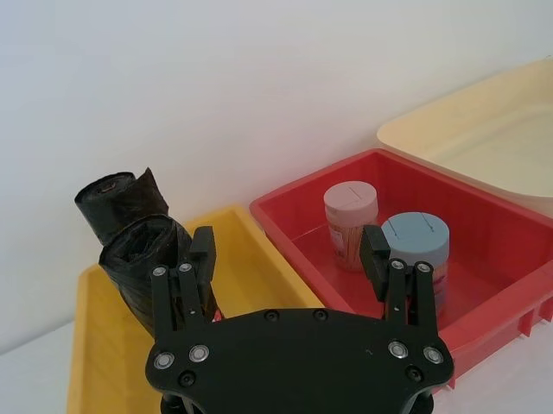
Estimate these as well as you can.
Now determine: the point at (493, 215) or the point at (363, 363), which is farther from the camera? the point at (493, 215)
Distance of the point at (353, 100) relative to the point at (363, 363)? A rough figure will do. about 16 in
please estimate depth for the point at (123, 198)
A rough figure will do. about 10 in
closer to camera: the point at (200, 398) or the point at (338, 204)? the point at (200, 398)
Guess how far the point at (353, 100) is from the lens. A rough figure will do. about 18 in
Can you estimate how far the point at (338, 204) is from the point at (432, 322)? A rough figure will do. about 8 in
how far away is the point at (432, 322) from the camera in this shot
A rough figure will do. about 5 in
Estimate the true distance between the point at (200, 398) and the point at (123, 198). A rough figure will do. about 8 in
